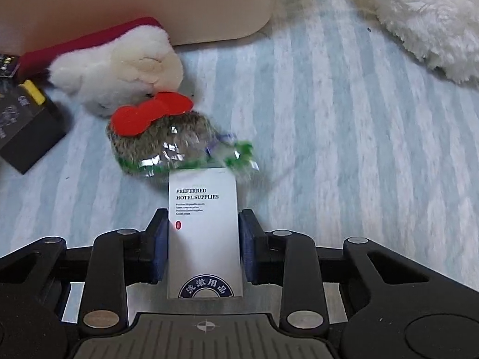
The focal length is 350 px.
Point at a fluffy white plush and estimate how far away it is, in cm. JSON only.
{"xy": [113, 74], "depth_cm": 16.3}
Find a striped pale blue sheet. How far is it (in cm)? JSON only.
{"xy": [368, 143], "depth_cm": 18.4}
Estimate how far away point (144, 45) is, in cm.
16.1
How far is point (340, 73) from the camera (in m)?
0.206
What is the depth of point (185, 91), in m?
0.207
